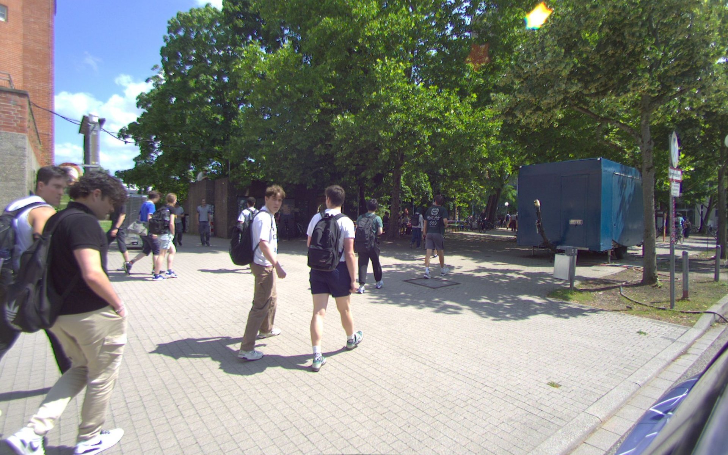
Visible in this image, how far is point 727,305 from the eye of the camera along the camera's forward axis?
21.2 feet

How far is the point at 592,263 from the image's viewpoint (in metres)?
10.8

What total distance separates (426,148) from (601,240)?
231 inches

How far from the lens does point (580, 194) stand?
36.5ft

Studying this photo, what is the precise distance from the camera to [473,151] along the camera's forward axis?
489 inches

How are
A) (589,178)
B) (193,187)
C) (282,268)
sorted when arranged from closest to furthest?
1. (282,268)
2. (589,178)
3. (193,187)

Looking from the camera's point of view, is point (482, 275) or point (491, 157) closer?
point (482, 275)

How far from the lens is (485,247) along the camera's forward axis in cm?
1571

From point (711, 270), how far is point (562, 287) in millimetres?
6395

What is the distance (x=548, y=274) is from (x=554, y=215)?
3.26 metres

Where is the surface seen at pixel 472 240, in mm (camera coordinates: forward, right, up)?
(19437, 5834, -873)

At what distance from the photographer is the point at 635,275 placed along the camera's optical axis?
902 cm

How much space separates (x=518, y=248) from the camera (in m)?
15.0

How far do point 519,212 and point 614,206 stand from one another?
2627mm

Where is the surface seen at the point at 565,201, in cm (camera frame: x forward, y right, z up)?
(1138, 625, 64)

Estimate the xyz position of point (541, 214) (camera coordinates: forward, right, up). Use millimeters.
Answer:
(12430, 6026, 262)

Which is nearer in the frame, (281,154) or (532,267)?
(532,267)

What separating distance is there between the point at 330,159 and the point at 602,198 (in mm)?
11018

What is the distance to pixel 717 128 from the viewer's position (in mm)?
14005

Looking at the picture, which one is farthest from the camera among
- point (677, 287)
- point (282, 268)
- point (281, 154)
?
point (281, 154)

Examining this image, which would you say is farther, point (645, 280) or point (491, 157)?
point (491, 157)

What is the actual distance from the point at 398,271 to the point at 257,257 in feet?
19.1

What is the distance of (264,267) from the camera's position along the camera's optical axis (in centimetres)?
393
